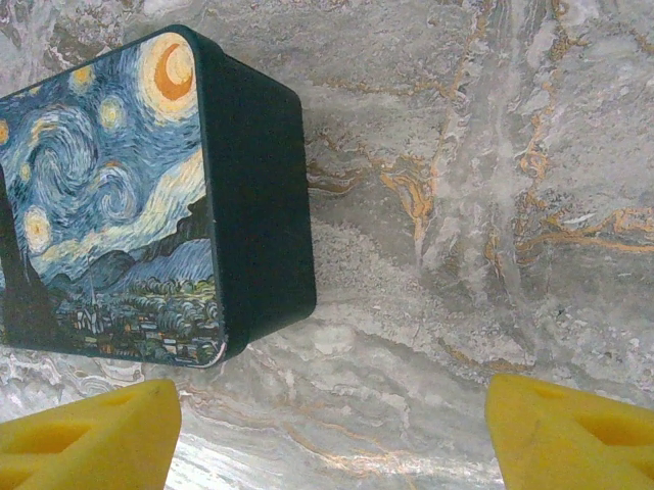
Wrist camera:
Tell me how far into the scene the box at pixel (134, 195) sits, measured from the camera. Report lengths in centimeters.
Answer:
16.0 cm from the camera.
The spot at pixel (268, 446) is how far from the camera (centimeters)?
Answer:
About 23.3 cm.
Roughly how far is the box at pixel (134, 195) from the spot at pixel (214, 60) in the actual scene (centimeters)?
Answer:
I'd say 6.1 cm.
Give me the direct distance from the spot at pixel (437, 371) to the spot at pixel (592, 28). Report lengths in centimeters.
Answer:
I get 15.4 cm.
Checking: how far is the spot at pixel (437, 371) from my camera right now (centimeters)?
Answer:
Estimated at 18.5 cm.
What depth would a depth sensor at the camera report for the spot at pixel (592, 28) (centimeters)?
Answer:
Its depth is about 15.0 cm.
